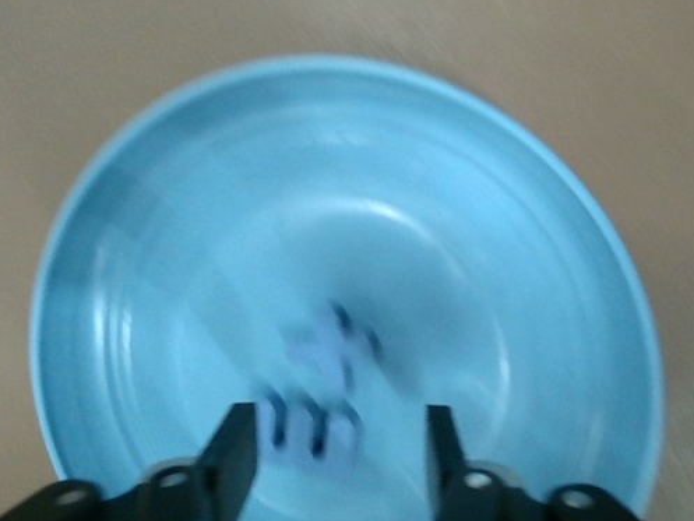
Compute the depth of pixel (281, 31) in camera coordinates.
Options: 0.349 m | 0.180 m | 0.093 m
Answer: 0.180 m
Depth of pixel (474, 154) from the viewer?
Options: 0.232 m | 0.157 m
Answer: 0.157 m
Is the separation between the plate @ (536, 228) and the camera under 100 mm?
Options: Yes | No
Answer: No
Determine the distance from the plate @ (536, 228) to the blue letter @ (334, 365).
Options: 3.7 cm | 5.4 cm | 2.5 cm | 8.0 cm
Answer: 8.0 cm
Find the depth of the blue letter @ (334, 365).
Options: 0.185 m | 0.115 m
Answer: 0.185 m
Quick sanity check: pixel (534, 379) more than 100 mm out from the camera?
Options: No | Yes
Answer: Yes
